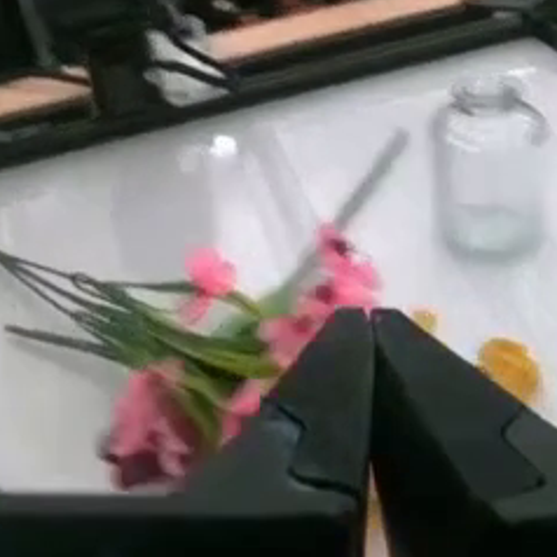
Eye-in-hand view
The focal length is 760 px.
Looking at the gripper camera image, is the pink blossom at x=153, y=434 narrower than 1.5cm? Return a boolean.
False
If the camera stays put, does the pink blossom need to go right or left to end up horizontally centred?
Right
